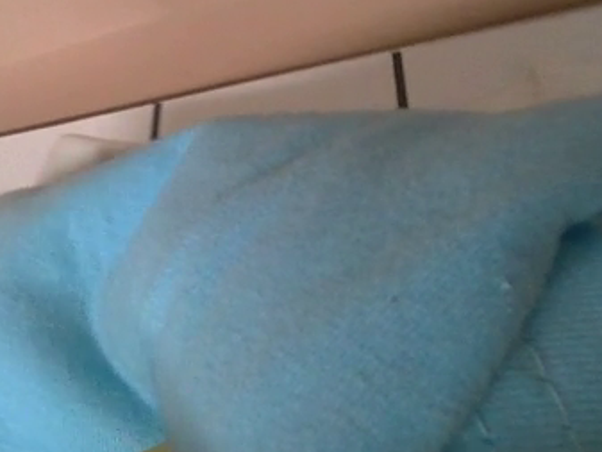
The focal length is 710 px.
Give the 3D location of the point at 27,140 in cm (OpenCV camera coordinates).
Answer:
(-12.2, -3.8, 30.5)

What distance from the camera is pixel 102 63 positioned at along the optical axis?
29.1 centimetres

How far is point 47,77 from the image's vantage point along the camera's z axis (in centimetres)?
29.7

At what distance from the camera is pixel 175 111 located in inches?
11.33

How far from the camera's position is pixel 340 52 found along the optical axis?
11.37 inches

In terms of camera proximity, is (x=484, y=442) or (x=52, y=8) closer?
(x=484, y=442)

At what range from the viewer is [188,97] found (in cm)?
29.0

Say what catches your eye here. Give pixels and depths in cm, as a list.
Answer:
- sky-blue t-shirt (372,368): 6.2 cm

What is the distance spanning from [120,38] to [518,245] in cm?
24.6

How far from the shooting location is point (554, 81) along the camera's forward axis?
0.792ft

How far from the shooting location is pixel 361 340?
0.211 ft

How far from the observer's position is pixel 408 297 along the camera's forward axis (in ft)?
0.214

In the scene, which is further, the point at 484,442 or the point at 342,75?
the point at 342,75

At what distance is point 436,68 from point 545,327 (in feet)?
0.691

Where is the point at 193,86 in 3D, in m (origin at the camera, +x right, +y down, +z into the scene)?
(-0.046, -0.060, 0.301)

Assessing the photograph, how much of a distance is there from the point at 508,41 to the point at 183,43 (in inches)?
4.91
